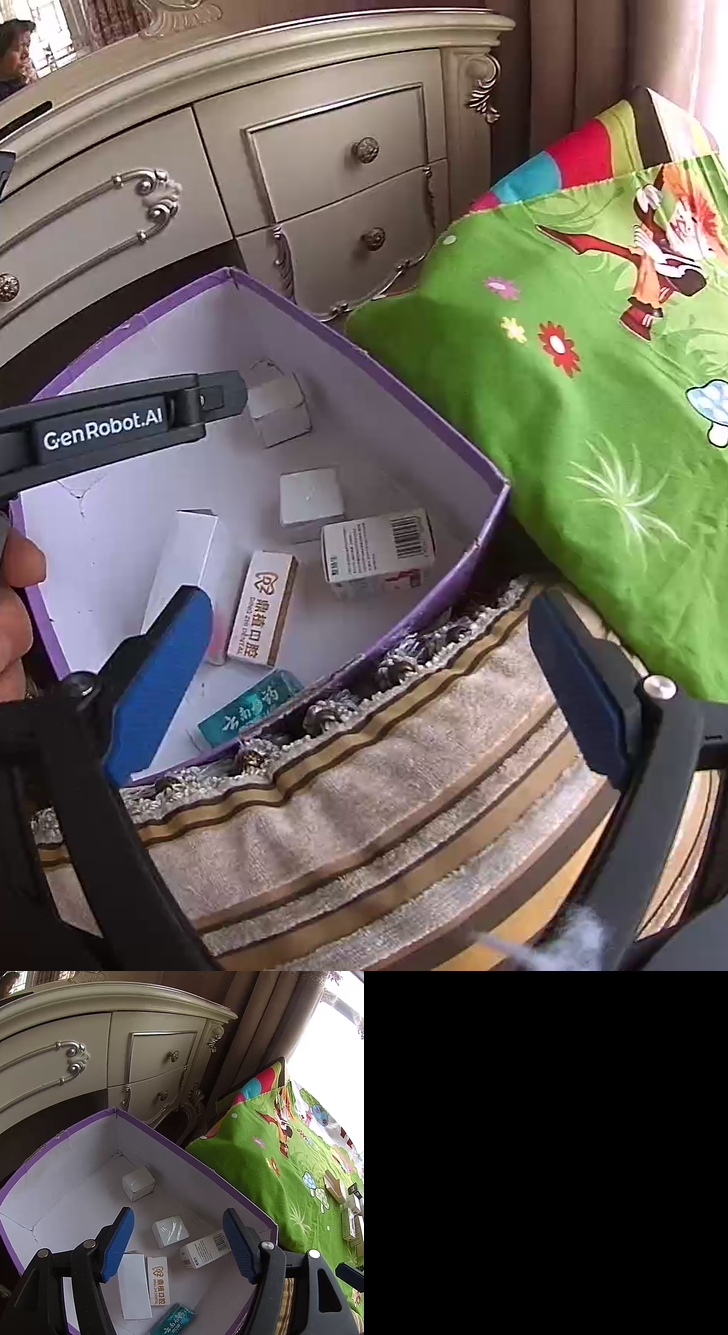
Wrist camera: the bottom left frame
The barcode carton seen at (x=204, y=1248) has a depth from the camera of 22 centimetres.
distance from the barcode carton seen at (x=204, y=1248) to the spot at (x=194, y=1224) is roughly 6 centimetres
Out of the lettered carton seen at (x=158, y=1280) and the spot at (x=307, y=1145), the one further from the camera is the spot at (x=307, y=1145).
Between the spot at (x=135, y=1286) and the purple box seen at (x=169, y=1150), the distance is 18 centimetres.
